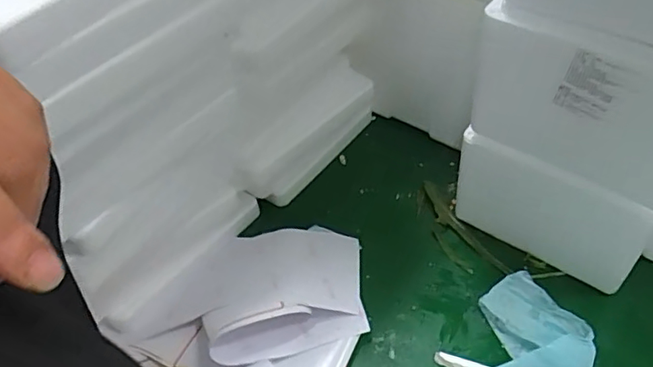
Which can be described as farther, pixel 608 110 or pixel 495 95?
pixel 495 95

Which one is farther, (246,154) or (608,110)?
(246,154)

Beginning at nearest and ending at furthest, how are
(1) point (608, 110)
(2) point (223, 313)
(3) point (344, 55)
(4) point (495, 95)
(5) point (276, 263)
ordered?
(1) point (608, 110) → (4) point (495, 95) → (2) point (223, 313) → (5) point (276, 263) → (3) point (344, 55)

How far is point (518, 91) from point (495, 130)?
0.272ft

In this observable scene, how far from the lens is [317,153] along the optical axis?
0.83 meters

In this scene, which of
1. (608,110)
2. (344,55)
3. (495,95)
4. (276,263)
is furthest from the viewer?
(344,55)

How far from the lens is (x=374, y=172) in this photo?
894 mm

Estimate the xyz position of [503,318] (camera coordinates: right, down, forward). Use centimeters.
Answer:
(23.3, 17.8, 68.4)

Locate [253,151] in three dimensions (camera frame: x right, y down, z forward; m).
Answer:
(-0.097, -0.043, 0.743)

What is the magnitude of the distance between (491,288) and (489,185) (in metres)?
0.14

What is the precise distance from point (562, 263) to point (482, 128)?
0.23m

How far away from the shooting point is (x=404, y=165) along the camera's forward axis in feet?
2.98

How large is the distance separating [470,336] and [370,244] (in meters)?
0.20

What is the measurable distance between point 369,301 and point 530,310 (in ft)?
0.71

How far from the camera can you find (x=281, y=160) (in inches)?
31.14

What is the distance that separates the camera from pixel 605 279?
0.68 meters

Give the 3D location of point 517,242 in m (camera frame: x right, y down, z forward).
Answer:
(0.276, 0.085, 0.750)

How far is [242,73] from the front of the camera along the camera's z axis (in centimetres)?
63.0

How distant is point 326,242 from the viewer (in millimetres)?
796

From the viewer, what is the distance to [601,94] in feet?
1.69

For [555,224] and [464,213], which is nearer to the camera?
[555,224]

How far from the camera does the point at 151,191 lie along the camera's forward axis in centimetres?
63.2

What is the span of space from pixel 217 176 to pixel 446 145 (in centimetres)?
39.9
